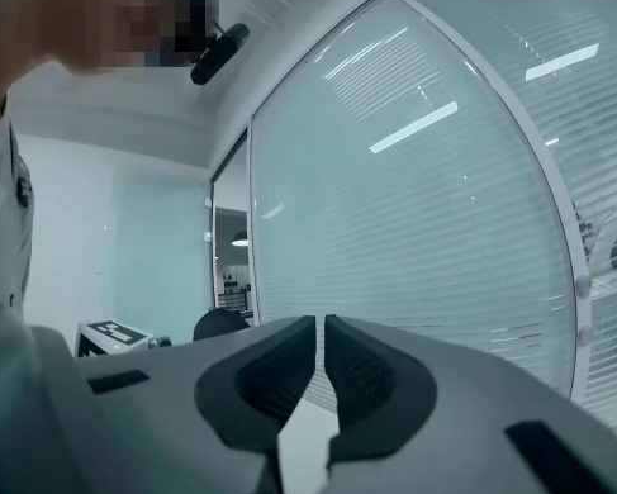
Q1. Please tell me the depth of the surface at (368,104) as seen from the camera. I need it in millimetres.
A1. It's 477 millimetres away.

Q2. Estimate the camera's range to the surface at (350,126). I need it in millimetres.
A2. I'd estimate 530 millimetres.

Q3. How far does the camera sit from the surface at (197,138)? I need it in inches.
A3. 75.2 inches.

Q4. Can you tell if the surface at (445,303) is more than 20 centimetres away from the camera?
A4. Yes

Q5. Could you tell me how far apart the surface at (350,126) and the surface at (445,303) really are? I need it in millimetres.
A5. About 567 millimetres.

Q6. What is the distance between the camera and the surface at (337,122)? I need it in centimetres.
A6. Somewhere near 56.9 centimetres.

